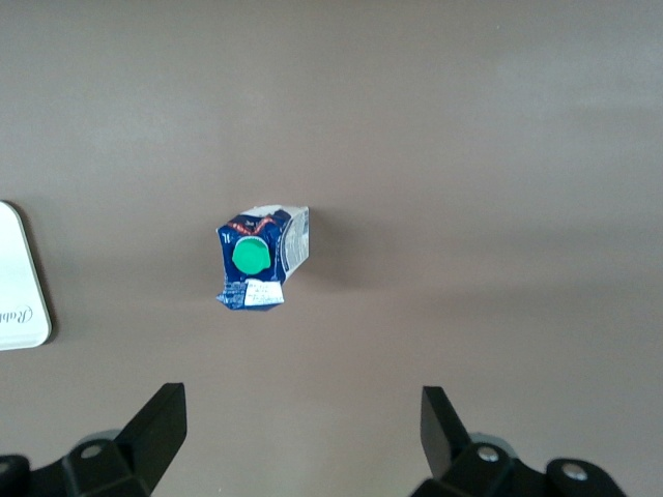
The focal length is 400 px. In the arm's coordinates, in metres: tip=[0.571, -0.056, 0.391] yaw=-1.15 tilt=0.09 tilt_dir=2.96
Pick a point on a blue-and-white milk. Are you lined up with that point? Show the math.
Blue-and-white milk: at (260, 264)
Spot straight below the gripper: (337, 239)
Gap right in the picture ≈ -0.061 m
Gap up in the picture ≈ 0.011 m (measured in the arm's xy plane; from this camera angle, the point appears below the landing spot)
Picture right, in the arm's axes = (cos(yaw), sin(yaw)) = (cos(-1.15), sin(-1.15)) = (0.408, -0.913)
Picture up, in the arm's axes = (-sin(yaw), cos(yaw)) = (0.913, 0.408)
Move = gap right * picture right + gap up * picture up = -0.061 * (0.408, -0.913) + 0.011 * (0.913, 0.408) = (-0.015, 0.060) m
New position = tip + move = (0.571, -0.056) + (-0.015, 0.060) = (0.556, 0.004) m
Distance to move = sqrt((-0.015)^2 + 0.060^2) = 0.062 m
Lined up (within 0.02 m)? 0.062 >= 0.02, so no
